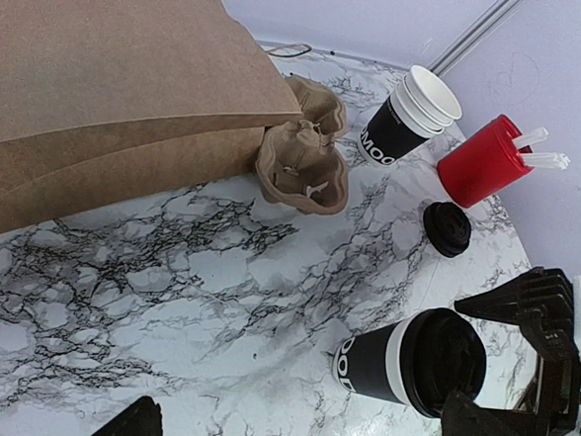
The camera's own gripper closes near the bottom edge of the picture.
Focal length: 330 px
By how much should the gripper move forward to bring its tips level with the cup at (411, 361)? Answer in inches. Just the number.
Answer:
4.0
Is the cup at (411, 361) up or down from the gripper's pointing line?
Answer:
down
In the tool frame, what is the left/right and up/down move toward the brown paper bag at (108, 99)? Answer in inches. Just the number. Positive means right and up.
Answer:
[-5.0, 3.9]
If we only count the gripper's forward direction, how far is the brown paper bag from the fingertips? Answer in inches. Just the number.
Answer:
5.7
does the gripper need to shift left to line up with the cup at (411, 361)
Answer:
No
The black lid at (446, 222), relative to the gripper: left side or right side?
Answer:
right
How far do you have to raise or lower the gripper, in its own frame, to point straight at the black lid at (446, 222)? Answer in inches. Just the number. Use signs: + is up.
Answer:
-3.0
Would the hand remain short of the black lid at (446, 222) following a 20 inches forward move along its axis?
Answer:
No
